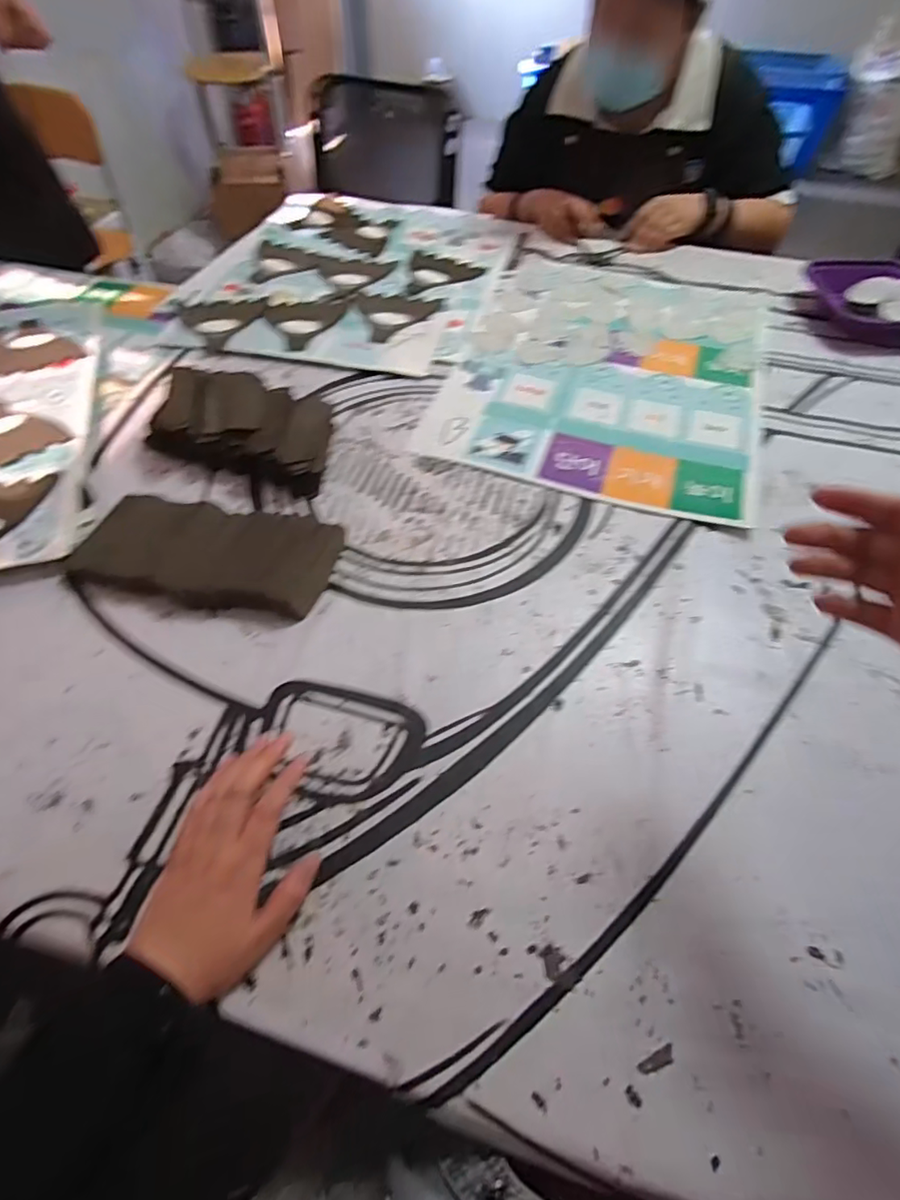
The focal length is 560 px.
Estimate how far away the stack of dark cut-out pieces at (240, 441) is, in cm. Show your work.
Opposite edges: (162, 402), (327, 457)
Real size ≈ 19.3 cm
Apparent size = sqrt((327 - 162)^2 + (457 - 402)^2) = 174 px
Distance from the camera = focal length * real size / apparent size = 560 * 19.3 / 174 = 62.1 cm
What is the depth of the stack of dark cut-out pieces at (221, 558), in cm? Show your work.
Opposite edges: (77, 546), (329, 581)
Real size ≈ 24.2 cm
Apparent size = sqrt((329 - 77)^2 + (581 - 546)^2) = 254 px
Distance from the camera = focal length * real size / apparent size = 560 * 24.2 / 254 = 53.4 cm
